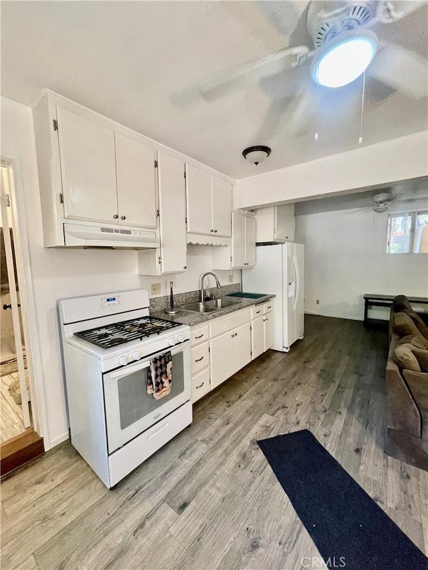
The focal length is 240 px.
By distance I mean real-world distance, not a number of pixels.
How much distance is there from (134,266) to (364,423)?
2.53 metres

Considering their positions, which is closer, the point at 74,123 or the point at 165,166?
the point at 74,123

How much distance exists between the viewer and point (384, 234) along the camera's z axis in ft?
16.6

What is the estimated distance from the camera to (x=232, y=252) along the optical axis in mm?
3203

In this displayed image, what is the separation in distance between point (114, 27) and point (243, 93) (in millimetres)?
773

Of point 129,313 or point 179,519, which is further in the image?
point 129,313

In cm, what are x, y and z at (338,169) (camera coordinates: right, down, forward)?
(127, -118, 247)

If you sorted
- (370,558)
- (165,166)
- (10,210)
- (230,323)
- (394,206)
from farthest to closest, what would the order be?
(394,206)
(230,323)
(165,166)
(10,210)
(370,558)

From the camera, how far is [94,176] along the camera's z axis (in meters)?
1.72

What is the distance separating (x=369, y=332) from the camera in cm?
462

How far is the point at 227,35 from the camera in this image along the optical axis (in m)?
1.16

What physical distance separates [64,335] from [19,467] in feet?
3.15

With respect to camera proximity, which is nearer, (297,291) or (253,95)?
(253,95)

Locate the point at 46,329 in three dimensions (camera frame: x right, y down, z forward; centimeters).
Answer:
(-126, 34, 182)

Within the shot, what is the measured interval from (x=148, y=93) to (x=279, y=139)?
114cm

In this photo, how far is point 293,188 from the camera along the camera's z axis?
9.07 feet

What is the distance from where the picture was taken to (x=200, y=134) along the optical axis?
2.06 metres

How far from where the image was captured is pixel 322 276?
19.3 ft

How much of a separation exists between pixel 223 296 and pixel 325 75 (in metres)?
2.66

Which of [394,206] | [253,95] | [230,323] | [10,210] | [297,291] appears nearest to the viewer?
[253,95]

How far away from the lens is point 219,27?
1119 mm

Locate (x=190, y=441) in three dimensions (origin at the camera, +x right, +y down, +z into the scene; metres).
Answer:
(-0.19, 1.26, 1.96)

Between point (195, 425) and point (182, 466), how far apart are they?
42 cm
